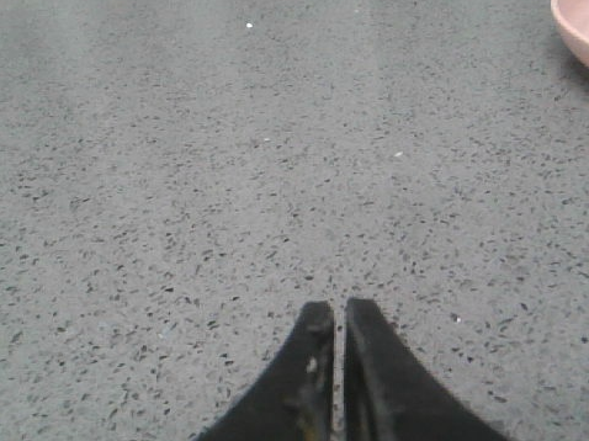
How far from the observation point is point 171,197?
250 mm

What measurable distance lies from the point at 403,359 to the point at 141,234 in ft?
0.53

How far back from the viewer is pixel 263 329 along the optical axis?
0.18 metres

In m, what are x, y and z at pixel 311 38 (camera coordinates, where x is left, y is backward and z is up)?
(-0.011, -0.382, 0.115)

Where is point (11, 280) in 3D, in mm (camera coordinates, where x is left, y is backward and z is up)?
(98, -220, -20)

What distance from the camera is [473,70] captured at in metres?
0.31

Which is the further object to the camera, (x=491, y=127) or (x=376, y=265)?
(x=491, y=127)

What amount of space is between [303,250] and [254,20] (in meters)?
0.27

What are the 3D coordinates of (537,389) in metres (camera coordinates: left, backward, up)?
(-0.061, -0.152, -0.043)

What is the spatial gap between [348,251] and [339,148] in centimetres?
7.1

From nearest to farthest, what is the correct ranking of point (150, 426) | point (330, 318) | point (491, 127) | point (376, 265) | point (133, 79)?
point (330, 318)
point (150, 426)
point (376, 265)
point (491, 127)
point (133, 79)

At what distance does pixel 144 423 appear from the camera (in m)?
0.16

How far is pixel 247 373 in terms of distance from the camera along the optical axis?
6.71 inches

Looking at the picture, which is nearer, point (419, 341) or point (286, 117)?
point (419, 341)

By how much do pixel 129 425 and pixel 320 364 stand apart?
0.09 m

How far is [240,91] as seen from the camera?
1.076ft

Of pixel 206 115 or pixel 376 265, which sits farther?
pixel 206 115

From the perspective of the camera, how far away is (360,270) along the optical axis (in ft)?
0.65

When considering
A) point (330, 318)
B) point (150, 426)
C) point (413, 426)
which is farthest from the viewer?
point (150, 426)

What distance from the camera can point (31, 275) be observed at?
221mm

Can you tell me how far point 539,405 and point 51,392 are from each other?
0.426 feet

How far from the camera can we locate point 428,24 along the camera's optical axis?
0.38 metres

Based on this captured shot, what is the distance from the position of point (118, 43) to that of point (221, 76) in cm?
11.0
